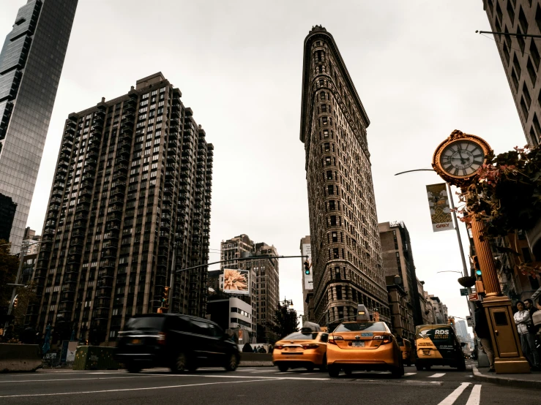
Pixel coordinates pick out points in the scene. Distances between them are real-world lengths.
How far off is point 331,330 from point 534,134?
39.9 meters

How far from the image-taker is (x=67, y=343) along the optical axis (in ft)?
123

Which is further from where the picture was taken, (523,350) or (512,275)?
(512,275)

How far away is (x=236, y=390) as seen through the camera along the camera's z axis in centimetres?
592

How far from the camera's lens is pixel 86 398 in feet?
15.0

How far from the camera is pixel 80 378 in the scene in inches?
326

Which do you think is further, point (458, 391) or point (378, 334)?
point (378, 334)

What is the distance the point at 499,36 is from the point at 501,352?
33375 mm

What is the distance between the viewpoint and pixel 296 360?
12039 mm

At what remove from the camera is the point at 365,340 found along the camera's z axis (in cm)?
911

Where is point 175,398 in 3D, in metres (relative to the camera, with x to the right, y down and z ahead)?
(-1.21, 2.49, 4.84)

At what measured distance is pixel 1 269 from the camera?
40594 millimetres

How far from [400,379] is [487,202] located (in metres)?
5.45

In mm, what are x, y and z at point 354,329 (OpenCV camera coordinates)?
(2123, 3204, 9594)

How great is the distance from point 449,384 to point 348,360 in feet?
7.45

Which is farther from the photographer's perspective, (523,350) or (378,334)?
(523,350)

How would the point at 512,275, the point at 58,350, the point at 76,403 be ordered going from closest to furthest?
the point at 76,403
the point at 512,275
the point at 58,350

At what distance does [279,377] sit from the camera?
9281 millimetres

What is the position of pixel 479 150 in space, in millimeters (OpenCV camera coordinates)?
(5562, -1395, 10141)

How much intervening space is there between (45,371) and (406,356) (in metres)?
16.7

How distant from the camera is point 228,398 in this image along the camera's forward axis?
4.91 meters

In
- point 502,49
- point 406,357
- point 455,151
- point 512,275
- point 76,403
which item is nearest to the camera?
point 76,403

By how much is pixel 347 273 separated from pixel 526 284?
32.3 m
